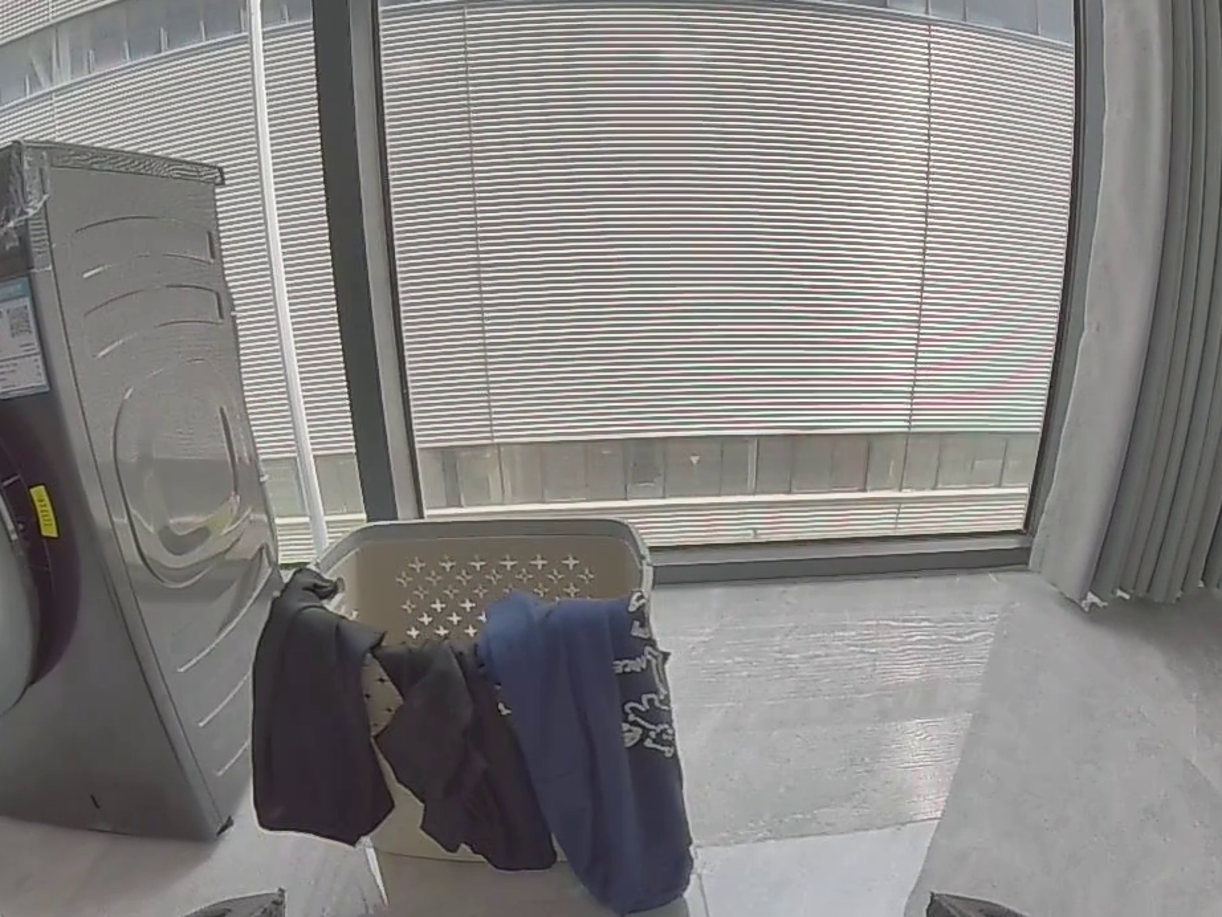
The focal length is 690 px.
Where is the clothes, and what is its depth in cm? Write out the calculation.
Position in the image: (589, 736)
Edge pixels: (529, 775), (672, 716)
Span in the image = √((672 − 529)² + (775 − 716)²) = 155 px
Real span ≈ 14.8 cm
Depth = focal length × real span / span in the image = 690 × 14.8 / 155 = 65.9 cm
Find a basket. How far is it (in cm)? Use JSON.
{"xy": [495, 561], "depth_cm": 88.3}
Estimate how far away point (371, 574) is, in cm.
87.2
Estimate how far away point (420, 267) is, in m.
1.25
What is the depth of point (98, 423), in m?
0.61
